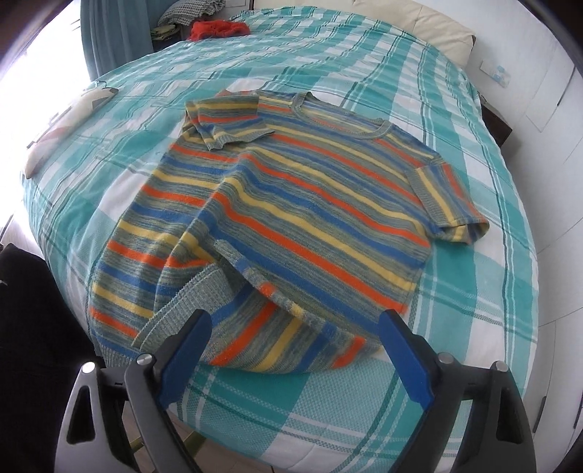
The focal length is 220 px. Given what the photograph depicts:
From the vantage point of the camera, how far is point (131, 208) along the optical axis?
0.213 meters

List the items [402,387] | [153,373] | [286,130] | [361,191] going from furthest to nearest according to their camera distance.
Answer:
1. [286,130]
2. [361,191]
3. [402,387]
4. [153,373]

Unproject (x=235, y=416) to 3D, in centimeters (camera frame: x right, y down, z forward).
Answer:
(-5.2, 14.7, 15.1)

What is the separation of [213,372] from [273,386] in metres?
0.052

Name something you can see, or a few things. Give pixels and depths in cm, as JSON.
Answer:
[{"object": "striped shirt", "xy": [313, 203], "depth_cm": 23.9}, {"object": "turned-up hem", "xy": [175, 302], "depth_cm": 15.1}]

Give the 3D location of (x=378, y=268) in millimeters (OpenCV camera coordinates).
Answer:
(82, 20, 210)

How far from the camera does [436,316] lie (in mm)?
196

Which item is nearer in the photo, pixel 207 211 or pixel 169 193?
pixel 207 211

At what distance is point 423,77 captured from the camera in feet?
2.176

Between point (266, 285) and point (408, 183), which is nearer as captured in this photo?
point (266, 285)

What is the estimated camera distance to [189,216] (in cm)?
21.6

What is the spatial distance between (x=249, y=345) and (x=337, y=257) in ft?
0.374

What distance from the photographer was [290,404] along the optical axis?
15.6 cm

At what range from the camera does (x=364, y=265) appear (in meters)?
0.209

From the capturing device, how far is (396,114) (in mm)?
370

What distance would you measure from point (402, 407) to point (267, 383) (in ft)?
0.430

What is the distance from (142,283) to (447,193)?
15.20 inches

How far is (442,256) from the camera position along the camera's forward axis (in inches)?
9.10
